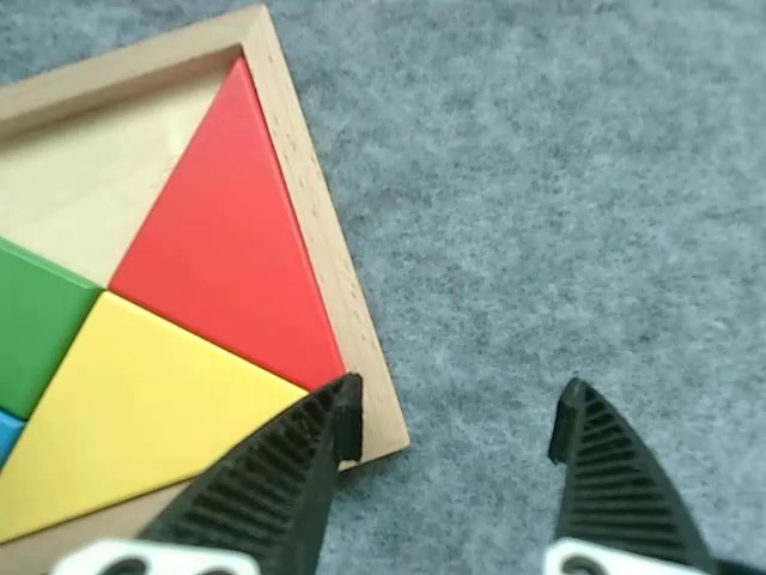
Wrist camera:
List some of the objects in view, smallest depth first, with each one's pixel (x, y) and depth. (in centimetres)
1. blue block: [11, 428], 12.7 cm
2. yellow triangle block: [139, 403], 12.9 cm
3. green block: [43, 304], 13.3 cm
4. wooden puzzle tray: [177, 272], 13.4 cm
5. red triangle block: [220, 254], 13.5 cm

